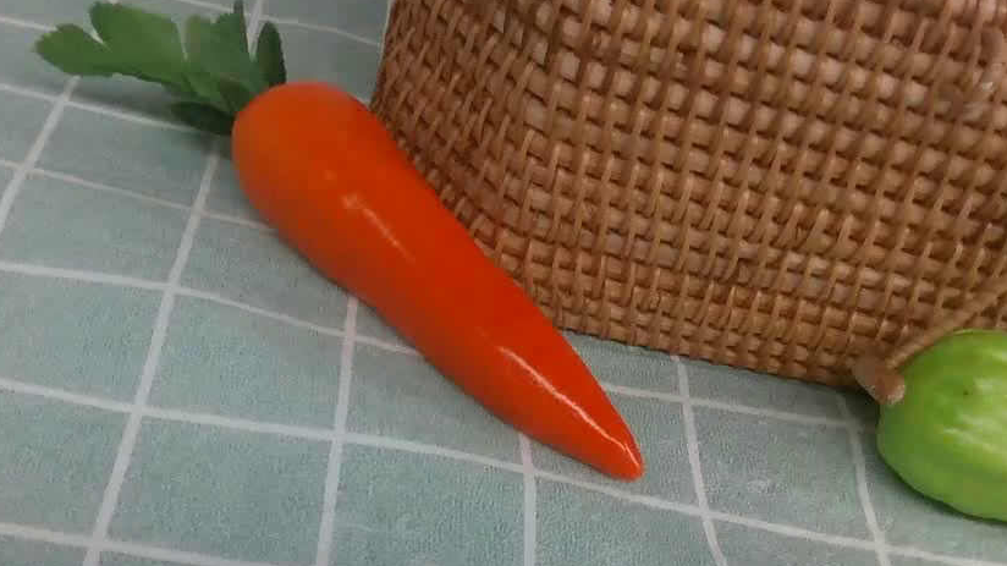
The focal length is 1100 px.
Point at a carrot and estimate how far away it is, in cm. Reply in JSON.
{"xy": [339, 191], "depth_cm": 29.9}
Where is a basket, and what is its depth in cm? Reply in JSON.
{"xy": [794, 160], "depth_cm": 27.2}
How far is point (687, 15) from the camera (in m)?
0.251
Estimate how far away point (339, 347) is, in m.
0.298
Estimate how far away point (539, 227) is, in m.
0.294
